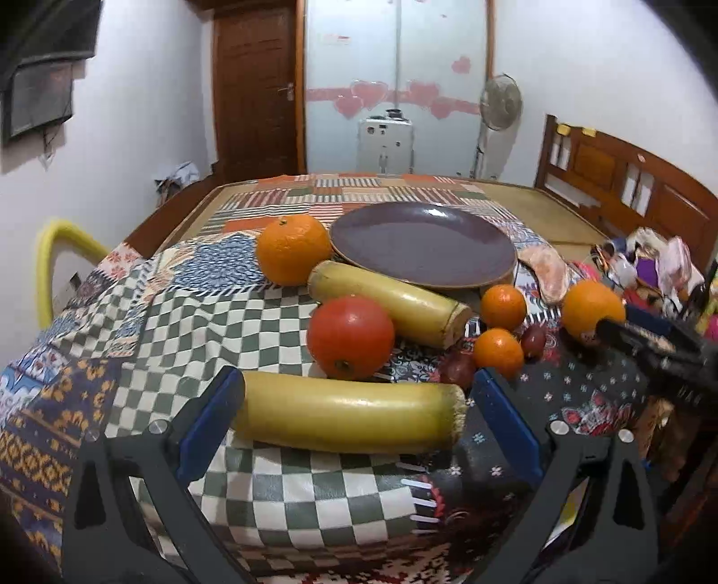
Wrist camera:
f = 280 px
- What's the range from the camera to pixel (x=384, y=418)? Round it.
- ~11 centimetres.
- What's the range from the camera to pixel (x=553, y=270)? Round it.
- ~24 centimetres.
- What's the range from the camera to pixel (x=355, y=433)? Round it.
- ~11 centimetres.
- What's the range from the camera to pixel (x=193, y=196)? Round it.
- ~92 centimetres.
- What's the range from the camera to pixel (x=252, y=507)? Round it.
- ~9 centimetres.
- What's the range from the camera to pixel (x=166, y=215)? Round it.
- ~73 centimetres.
